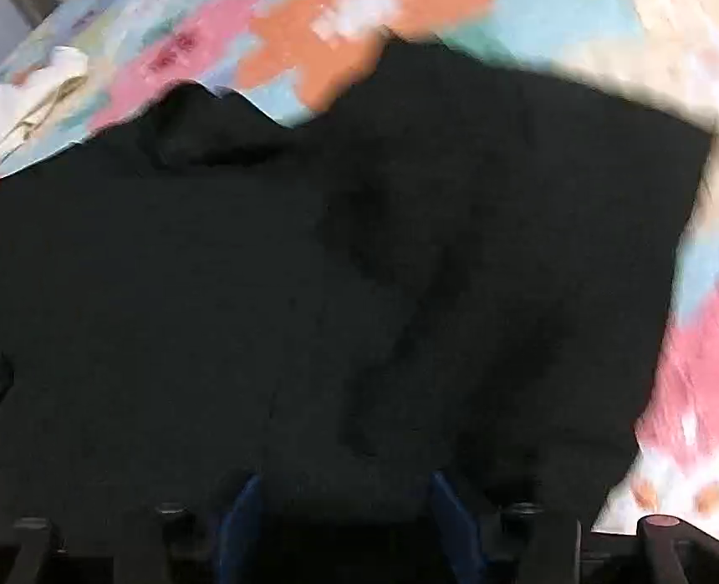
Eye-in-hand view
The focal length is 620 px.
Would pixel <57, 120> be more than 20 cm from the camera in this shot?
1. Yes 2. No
1
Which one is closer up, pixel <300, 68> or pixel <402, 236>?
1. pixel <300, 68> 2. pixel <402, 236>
2
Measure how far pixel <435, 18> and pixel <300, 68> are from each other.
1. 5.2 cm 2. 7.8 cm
2
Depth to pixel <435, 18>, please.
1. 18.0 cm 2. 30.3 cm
2
